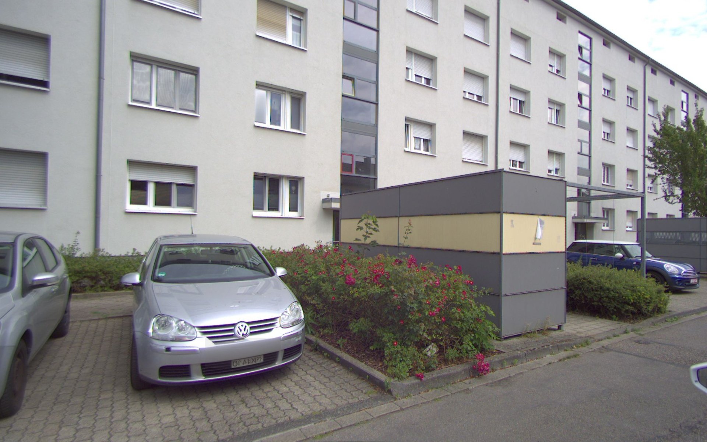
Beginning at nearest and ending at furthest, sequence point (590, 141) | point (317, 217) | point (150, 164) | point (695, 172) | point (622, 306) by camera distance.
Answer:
1. point (622, 306)
2. point (150, 164)
3. point (317, 217)
4. point (695, 172)
5. point (590, 141)

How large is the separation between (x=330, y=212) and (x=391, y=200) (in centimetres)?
644

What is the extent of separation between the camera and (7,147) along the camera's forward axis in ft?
28.3

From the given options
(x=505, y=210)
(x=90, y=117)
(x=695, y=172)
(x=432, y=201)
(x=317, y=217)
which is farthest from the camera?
(x=695, y=172)

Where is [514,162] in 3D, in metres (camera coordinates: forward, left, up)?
(19.20, -8.41, 3.11)

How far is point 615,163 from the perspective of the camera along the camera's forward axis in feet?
80.6

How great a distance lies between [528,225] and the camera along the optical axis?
5.31m

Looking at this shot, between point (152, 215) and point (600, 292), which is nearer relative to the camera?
point (600, 292)

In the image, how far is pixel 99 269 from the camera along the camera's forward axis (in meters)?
8.06

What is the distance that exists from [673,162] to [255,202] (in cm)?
2315

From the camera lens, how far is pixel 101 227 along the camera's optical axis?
938 centimetres

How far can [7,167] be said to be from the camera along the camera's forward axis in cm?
865

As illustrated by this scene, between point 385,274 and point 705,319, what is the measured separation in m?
6.38

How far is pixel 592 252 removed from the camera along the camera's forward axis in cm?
1192

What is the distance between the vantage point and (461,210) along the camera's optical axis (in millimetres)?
5509

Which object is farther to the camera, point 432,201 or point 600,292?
point 600,292

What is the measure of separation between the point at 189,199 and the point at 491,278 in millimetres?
9019

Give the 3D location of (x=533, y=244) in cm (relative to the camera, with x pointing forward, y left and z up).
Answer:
(538, -262, -30)

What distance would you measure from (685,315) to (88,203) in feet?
44.0

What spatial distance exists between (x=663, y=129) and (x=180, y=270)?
24.6 m

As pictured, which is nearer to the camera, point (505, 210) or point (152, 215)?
point (505, 210)

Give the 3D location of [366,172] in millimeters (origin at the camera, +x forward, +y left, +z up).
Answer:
(15118, -419, 2067)

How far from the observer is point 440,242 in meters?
5.84
